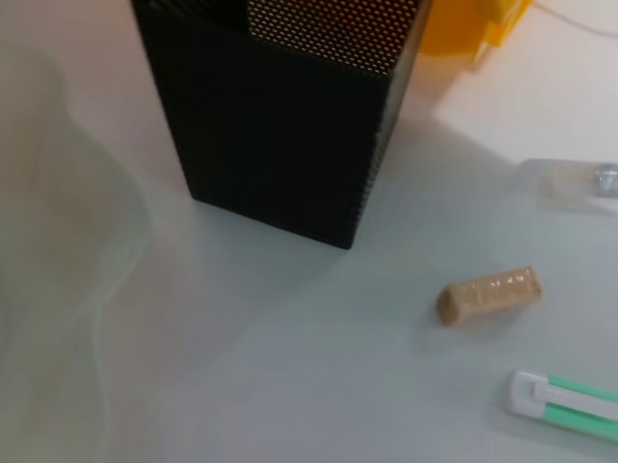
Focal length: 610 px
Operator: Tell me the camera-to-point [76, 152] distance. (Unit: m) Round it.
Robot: 0.27
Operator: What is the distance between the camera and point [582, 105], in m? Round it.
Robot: 0.28
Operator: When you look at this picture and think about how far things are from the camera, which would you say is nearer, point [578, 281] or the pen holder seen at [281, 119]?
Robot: pen holder seen at [281, 119]
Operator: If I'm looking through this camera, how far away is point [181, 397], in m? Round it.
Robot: 0.22
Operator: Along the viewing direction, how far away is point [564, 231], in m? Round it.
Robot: 0.25
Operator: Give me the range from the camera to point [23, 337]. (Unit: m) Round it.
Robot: 0.23
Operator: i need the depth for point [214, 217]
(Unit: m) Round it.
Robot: 0.26
